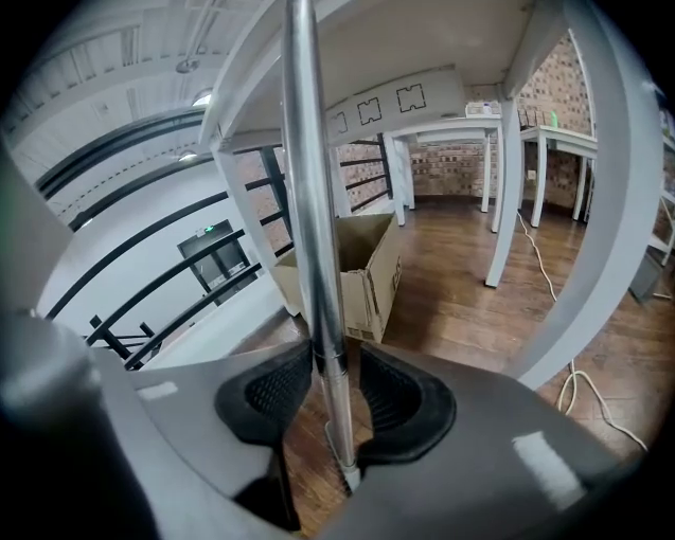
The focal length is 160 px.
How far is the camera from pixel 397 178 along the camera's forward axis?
104.6cm

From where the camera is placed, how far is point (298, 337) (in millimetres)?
563

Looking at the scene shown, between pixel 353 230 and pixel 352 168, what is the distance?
2.394 feet

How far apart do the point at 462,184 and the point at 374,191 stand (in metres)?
0.90

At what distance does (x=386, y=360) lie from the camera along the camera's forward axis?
71 millimetres

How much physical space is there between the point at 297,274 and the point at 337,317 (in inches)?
12.58

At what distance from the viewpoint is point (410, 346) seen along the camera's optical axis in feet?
1.38

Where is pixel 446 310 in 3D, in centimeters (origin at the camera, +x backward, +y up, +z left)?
(-47.6, -14.0, -37.2)

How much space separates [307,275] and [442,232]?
1114 millimetres

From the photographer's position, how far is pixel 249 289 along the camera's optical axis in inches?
28.74

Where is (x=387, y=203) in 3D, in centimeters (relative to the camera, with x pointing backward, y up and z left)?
(-150.4, 66.9, -50.3)

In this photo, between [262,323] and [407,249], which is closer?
[262,323]

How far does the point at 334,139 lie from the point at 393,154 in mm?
719

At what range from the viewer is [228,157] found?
35.4 centimetres

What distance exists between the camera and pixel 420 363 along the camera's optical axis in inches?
2.55

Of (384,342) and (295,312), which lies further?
(295,312)

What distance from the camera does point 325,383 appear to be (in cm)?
10.0

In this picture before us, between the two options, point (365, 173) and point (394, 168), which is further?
point (365, 173)

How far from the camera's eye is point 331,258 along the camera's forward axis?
0.264ft

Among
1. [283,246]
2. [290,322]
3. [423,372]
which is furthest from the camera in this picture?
[283,246]

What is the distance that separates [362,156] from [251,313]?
1.44 metres

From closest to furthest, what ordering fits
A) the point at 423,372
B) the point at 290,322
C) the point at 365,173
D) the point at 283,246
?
the point at 423,372, the point at 290,322, the point at 283,246, the point at 365,173

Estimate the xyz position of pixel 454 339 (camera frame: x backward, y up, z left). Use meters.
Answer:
(-0.390, -0.206, -0.343)
